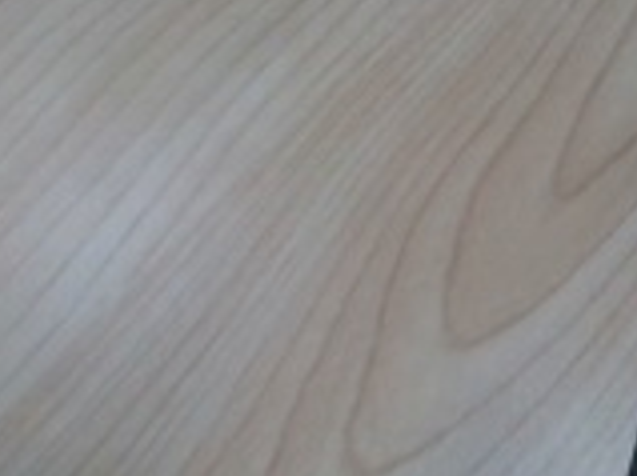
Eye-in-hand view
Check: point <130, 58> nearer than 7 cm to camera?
No.
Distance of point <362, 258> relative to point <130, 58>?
5.8 cm.
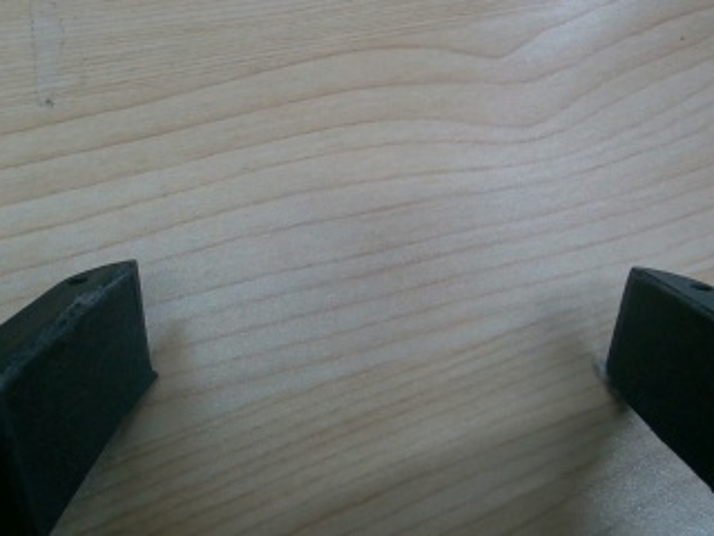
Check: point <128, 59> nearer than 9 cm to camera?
No.
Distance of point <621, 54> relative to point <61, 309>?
15.0 cm.
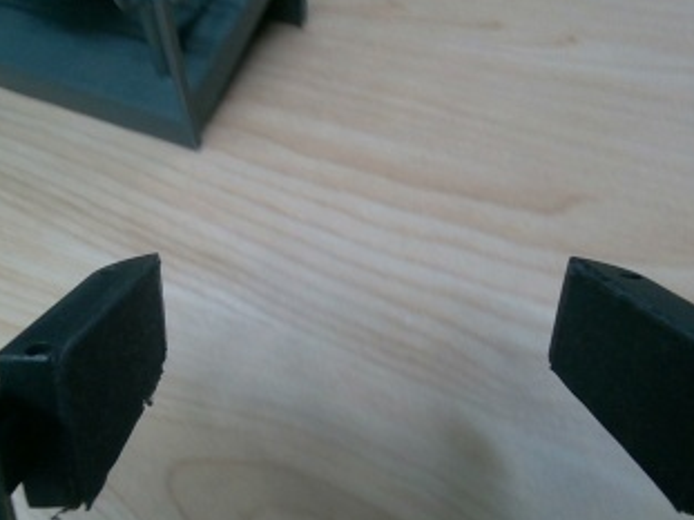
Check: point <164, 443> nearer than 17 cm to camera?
Yes.
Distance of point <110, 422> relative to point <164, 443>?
5.2 cm.
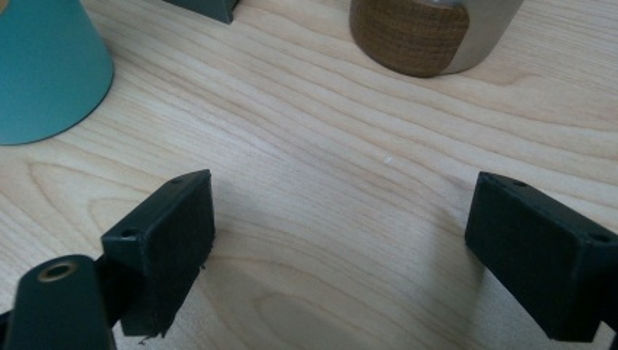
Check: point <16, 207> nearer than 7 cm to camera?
No.
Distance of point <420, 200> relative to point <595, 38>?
12.1 cm.
